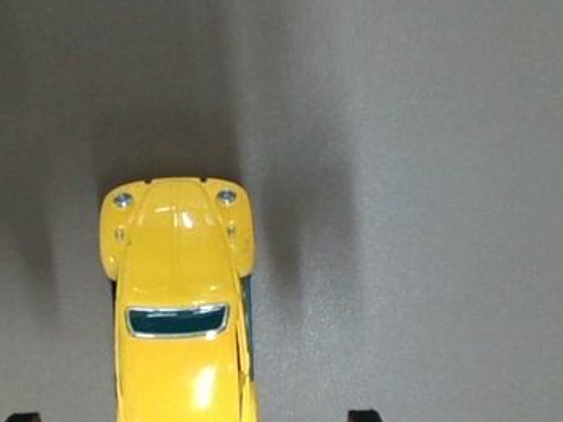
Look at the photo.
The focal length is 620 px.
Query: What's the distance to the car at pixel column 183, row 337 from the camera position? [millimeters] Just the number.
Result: 175
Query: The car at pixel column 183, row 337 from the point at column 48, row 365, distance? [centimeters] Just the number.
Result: 6.3
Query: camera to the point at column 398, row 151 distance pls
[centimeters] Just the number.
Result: 20.4
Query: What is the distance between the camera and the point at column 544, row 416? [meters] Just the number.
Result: 0.230
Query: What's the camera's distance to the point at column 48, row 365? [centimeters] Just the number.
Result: 20.7
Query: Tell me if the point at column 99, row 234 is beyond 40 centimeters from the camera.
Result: no
